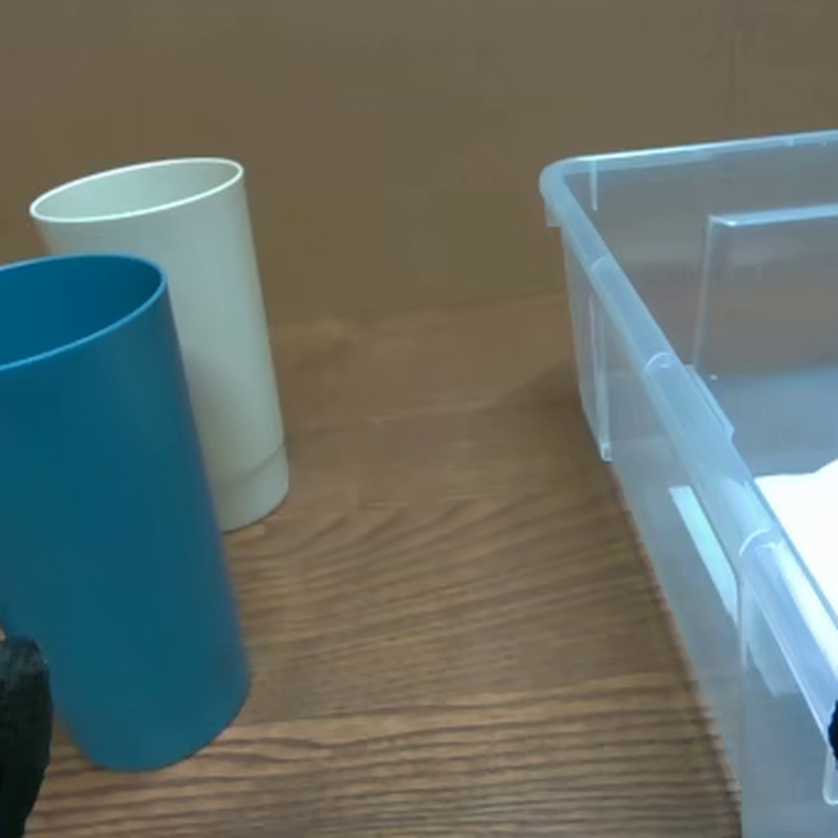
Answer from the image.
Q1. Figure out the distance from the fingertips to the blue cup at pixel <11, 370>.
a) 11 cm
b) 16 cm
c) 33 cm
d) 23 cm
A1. b

